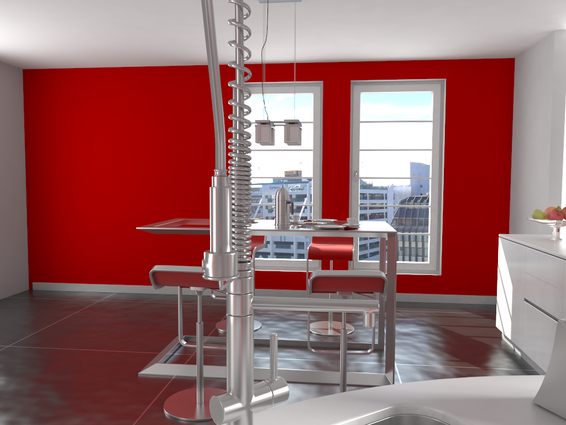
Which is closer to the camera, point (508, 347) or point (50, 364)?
point (50, 364)

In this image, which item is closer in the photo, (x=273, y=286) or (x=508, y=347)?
(x=508, y=347)

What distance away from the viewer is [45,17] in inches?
154

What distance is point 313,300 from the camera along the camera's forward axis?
71 centimetres

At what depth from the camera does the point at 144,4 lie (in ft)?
11.8

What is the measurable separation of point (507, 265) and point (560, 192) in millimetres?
928

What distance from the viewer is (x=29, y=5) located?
363 centimetres

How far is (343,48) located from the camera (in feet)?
15.7

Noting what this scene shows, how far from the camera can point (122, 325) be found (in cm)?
444

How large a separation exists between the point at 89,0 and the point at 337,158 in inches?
113

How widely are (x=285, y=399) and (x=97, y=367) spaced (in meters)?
3.08

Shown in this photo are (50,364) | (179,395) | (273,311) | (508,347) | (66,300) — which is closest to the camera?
(179,395)

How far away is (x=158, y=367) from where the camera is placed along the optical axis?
3361 mm

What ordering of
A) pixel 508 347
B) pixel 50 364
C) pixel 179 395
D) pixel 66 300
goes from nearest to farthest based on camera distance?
pixel 179 395 → pixel 50 364 → pixel 508 347 → pixel 66 300

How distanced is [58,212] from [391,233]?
14.1 ft

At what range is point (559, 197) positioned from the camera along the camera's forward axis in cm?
424

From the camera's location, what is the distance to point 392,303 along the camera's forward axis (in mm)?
3118

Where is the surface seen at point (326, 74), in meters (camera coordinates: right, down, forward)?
(0.47, -1.49, 5.33)

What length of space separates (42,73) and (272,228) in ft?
13.3

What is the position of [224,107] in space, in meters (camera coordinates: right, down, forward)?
(-0.65, -1.18, 5.48)

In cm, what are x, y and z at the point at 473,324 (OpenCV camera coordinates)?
(176, 103, 452)

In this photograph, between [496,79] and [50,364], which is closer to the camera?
[50,364]

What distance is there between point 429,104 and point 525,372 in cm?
301
